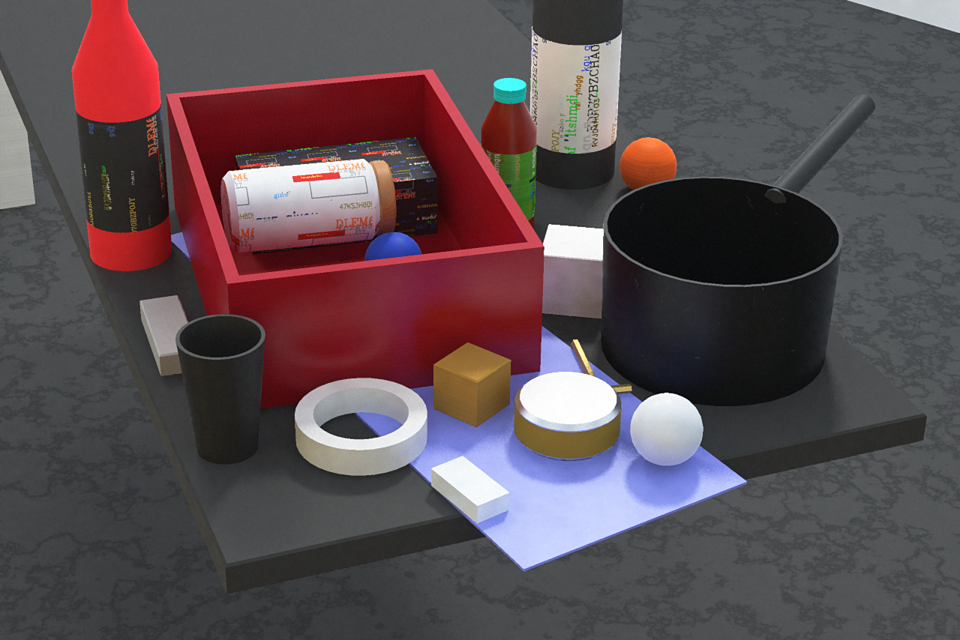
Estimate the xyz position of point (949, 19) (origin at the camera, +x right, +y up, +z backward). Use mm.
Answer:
(1004, 642, -4159)

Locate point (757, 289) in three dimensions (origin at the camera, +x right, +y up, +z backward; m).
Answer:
(0.221, 0.024, -1.552)

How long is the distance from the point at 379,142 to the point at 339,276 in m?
0.361

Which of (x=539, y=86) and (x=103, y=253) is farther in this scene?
(x=539, y=86)

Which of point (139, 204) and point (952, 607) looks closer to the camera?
point (139, 204)

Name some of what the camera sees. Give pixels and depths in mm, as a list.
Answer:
- cup [223, 384]: 1481 mm

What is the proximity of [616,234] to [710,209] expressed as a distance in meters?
0.102

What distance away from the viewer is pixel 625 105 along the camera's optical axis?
380.6 cm

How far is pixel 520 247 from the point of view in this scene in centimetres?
158.6

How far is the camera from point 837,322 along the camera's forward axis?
308.4 centimetres

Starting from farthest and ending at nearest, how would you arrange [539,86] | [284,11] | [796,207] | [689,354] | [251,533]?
[284,11] > [539,86] > [796,207] > [689,354] > [251,533]

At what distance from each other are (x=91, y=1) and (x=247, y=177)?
0.203 metres

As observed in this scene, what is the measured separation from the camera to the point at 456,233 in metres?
1.843

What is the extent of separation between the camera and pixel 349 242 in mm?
1837

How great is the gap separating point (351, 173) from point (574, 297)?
22.7cm

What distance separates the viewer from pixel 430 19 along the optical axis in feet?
7.701

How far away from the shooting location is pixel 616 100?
1938mm

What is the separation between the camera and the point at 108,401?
112.57 inches
